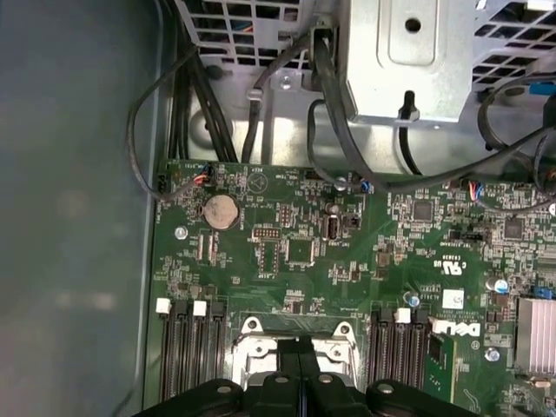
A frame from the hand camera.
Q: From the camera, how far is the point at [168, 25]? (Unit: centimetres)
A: roughly 20.5cm
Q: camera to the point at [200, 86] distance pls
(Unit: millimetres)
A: roughly 216mm
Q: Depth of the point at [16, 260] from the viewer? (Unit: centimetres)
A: roughly 9.5cm
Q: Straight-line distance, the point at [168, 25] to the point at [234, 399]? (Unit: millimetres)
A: roughly 203mm
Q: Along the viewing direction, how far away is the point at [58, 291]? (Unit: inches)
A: roughly 4.6in
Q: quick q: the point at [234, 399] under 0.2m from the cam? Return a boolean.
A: true
